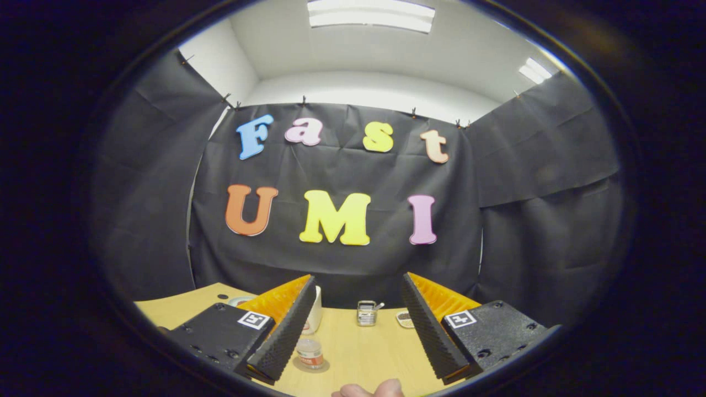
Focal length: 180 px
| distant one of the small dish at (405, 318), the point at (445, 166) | The point at (445, 166) |
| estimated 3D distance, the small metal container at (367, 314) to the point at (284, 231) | 58.9 centimetres |
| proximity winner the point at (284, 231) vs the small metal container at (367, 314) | The small metal container at (367, 314) |
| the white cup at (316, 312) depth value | 52.2 centimetres |
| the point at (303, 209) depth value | 89.6 centimetres |
